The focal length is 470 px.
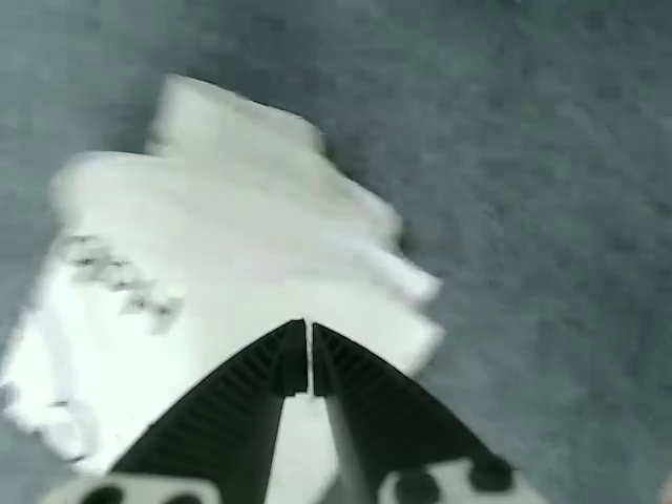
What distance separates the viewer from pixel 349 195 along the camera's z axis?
19.9 centimetres

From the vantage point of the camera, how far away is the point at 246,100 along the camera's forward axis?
8.06 inches

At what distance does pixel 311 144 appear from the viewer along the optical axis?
0.203 metres

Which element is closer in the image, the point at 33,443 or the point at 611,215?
the point at 611,215

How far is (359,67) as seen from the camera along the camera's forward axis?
0.658ft

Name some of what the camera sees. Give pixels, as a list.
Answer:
- white shirt (242, 264)

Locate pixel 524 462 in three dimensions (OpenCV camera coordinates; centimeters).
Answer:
(8.2, 9.1, 20.6)

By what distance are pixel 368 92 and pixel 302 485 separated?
6.70 inches

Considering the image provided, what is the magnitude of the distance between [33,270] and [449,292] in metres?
0.191

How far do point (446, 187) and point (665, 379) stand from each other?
0.399ft

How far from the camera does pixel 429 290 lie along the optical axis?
20.5 cm

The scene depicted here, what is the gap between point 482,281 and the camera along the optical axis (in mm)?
203

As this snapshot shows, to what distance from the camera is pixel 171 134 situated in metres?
0.202

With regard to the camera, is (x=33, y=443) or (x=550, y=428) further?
(x=33, y=443)

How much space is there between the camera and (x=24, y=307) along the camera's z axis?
0.223 m

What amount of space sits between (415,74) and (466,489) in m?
0.168

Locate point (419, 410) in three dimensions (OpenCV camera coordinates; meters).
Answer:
(0.017, 0.032, 0.097)
